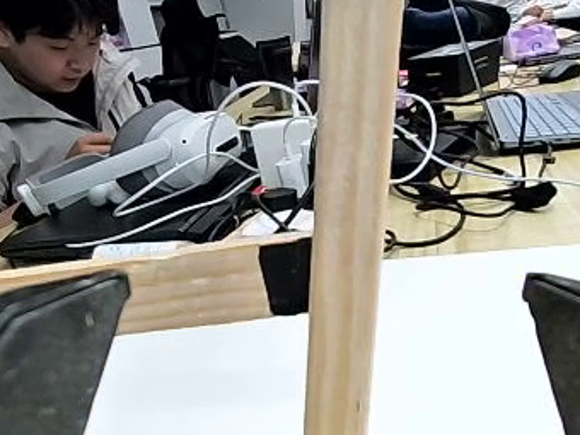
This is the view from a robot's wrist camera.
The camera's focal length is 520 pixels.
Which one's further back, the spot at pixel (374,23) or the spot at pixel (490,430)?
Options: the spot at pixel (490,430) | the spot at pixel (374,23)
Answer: the spot at pixel (490,430)
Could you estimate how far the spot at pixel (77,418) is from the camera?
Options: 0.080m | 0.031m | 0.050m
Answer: 0.080m
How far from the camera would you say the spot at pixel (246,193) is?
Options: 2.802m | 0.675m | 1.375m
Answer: 0.675m
